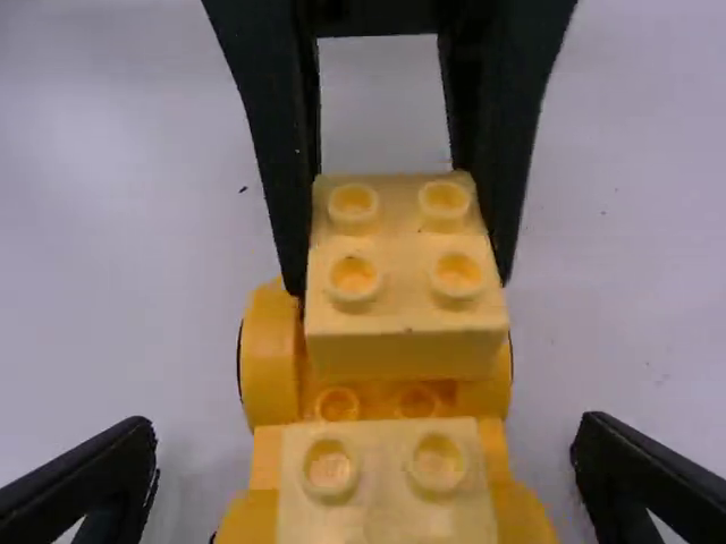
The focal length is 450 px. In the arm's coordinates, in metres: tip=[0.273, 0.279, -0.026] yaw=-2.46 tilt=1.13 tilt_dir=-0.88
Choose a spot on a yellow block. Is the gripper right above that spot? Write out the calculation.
Yellow block: at (406, 353)
Spot straight below the gripper: (367, 440)
Gap right in the picture: about 0.008 m
Gap up in the picture: about 0.003 m
Picture right, in the arm's axes = (cos(yaw), sin(yaw)) = (cos(-2.46), sin(-2.46)) = (-0.777, -0.630)
Picture up, in the arm's axes = (-sin(yaw), cos(yaw)) = (0.630, -0.777)
Move = gap right * picture right + gap up * picture up = 0.008 * (-0.777, -0.630) + 0.003 * (0.630, -0.777) = (-0.004, -0.007) m
New position = tip + move = (0.273, 0.279) + (-0.004, -0.007) = (0.269, 0.272) m
Distance to move = sqrt((-0.004)^2 + (-0.007)^2) = 0.008 m
Lined up (within 0.02 m)? 0.008 < 0.02, so yes
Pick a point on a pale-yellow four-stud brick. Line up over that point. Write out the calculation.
Pale-yellow four-stud brick: at (406, 289)
Spot straight below the gripper: (367, 440)
Gap right in the picture: about 0.007 m
Gap up in the picture: about 0.011 m
Picture right, in the arm's axes = (cos(yaw), sin(yaw)) = (cos(-2.46), sin(-2.46)) = (-0.777, -0.630)
Picture up, in the arm's axes = (-sin(yaw), cos(yaw)) = (0.630, -0.777)
Move = gap right * picture right + gap up * picture up = 0.007 * (-0.777, -0.630) + 0.011 * (0.630, -0.777) = (0.001, -0.013) m
New position = tip + move = (0.273, 0.279) + (0.001, -0.013) = (0.274, 0.266) m
Distance to move = sqrt(0.001^2 + (-0.013)^2) = 0.013 m
Lined up before moving (within 0.02 m)? 0.013 < 0.02, so yes
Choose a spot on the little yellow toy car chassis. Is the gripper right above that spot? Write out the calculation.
Little yellow toy car chassis: at (270, 357)
Spot straight below the gripper: (367, 440)
Gap right in the picture: about -0.019 m
Gap up in the picture: about 0.012 m
Picture right, in the arm's axes = (cos(yaw), sin(yaw)) = (cos(-2.46), sin(-2.46)) = (-0.777, -0.630)
Picture up, in the arm's axes = (-sin(yaw), cos(yaw)) = (0.630, -0.777)
Move = gap right * picture right + gap up * picture up = -0.019 * (-0.777, -0.630) + 0.012 * (0.630, -0.777) = (0.022, 0.003) m
New position = tip + move = (0.273, 0.279) + (0.022, 0.003) = (0.295, 0.282) m
Distance to move = sqrt(0.022^2 + 0.003^2) = 0.022 m
Lined up (within 0.02 m)? 0.022 >= 0.02, so no
